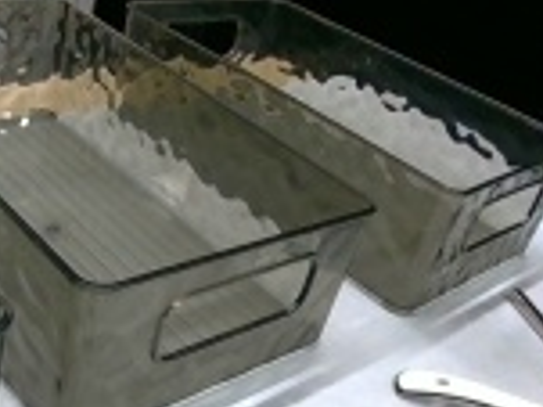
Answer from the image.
farther from viewpoint pixel 84,221 vs pixel 88,120 ... pixel 88,120
measured distance pixel 195,225 to pixel 109,199 ... 5.2 cm
depth at pixel 364,347 ... 38.3 cm
pixel 516,351 z-depth ... 41.7 cm
estimated 3D distance, pixel 88,120 to pixel 364,347 ... 22.9 cm
distance camera to pixel 494,135 ... 52.7 cm
